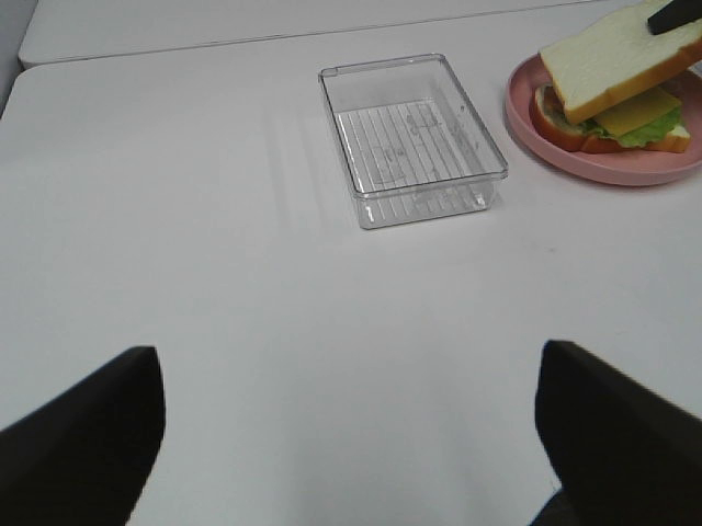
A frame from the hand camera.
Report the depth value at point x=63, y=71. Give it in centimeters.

Approximately 64.4 centimeters.

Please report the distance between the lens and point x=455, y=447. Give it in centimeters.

35.1 centimeters, roughly.

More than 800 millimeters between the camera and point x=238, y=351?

no

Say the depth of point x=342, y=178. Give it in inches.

The depth is 20.5 inches.

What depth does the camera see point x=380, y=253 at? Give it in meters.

Around 0.459 meters.

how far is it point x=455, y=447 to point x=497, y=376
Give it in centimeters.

About 6.1 centimeters.

